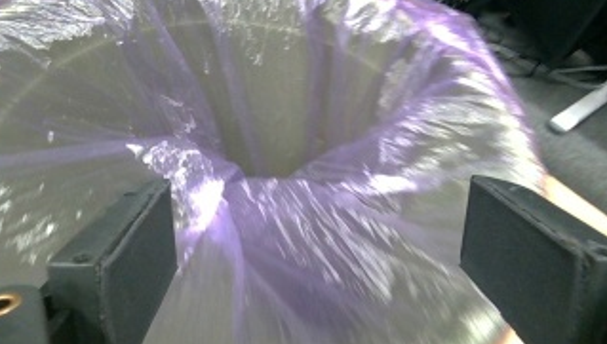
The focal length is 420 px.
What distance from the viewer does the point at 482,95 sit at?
173 millimetres

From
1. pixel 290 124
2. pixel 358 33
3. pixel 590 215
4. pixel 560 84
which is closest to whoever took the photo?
pixel 358 33

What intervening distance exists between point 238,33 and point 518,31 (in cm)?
205.1

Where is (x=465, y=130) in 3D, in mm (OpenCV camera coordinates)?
(65, -17, 170)

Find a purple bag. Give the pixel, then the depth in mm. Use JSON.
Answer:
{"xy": [280, 132], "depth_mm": 262}

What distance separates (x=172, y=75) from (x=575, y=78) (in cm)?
196.6

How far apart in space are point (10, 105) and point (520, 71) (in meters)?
1.93

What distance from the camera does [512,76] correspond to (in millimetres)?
1721

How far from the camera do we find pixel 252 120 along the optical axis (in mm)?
256

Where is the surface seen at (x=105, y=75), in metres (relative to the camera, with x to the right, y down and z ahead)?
(-0.096, -0.047, 0.196)

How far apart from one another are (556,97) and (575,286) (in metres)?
1.89

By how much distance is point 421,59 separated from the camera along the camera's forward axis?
19.3cm

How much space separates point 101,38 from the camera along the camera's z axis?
0.19 m

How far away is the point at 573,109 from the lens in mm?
1585

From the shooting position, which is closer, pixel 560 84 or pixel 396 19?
pixel 396 19

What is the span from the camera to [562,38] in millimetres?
1530

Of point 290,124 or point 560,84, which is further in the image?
point 560,84

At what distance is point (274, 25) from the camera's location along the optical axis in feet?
0.75
